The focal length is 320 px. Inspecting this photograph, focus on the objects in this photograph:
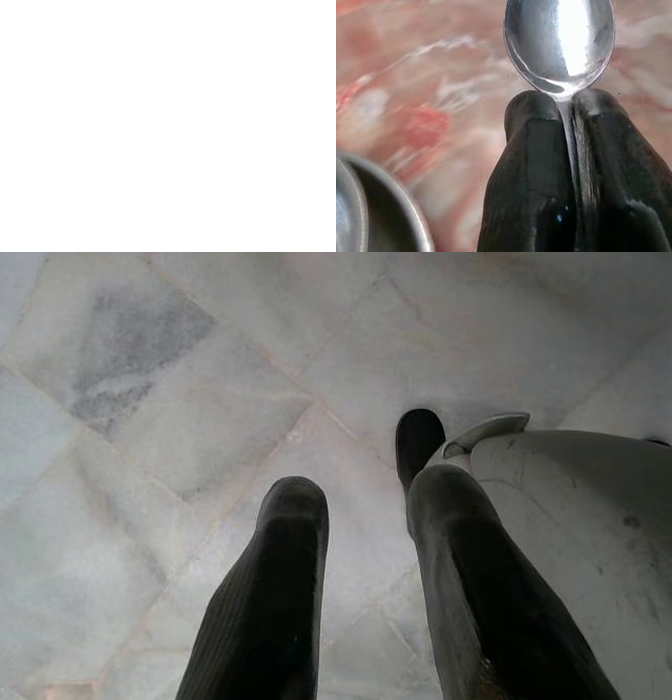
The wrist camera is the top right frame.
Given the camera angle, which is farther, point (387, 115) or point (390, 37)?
point (390, 37)

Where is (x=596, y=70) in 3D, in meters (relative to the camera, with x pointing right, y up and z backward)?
(0.034, 0.020, -0.114)

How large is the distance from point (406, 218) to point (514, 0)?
11.8 centimetres

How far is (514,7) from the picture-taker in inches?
4.63

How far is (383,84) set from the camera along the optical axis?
275 mm

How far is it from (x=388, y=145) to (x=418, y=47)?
0.119 m

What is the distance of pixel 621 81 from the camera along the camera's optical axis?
260mm

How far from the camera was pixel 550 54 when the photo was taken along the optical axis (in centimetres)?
11.4

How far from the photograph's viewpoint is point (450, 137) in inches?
9.16

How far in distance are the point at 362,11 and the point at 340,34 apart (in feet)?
0.155

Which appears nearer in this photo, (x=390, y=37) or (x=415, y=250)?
(x=415, y=250)

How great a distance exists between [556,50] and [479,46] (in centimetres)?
20.1

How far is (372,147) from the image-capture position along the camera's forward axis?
23.2 cm

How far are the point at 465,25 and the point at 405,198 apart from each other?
214 mm

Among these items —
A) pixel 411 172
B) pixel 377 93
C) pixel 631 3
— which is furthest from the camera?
pixel 631 3

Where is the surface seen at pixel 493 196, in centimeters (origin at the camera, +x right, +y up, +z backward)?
(-0.2, -1.4, -6.5)

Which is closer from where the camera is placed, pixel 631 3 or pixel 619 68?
pixel 619 68

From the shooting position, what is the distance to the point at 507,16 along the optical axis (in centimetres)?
12.0

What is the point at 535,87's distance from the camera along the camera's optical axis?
0.117 m

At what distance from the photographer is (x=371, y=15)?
13.99 inches

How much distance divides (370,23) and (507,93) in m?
0.193

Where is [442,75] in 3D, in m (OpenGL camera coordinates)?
(-0.054, 0.045, -0.279)

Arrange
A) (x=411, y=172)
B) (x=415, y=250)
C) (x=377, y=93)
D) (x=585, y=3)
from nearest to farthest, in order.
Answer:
1. (x=585, y=3)
2. (x=415, y=250)
3. (x=411, y=172)
4. (x=377, y=93)
